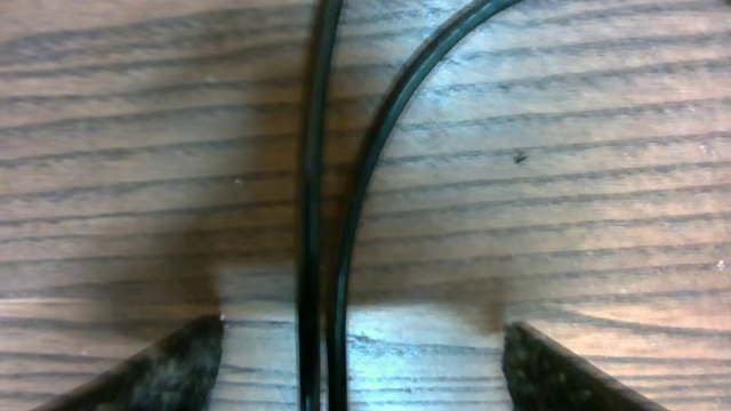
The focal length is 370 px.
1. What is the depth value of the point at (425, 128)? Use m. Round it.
0.09m
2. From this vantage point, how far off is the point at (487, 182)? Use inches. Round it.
4in
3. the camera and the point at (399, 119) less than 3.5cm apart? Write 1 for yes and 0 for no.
0
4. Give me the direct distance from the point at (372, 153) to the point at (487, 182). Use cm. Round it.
3cm
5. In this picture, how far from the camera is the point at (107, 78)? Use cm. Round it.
8cm
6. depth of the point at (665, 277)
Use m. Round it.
0.10m
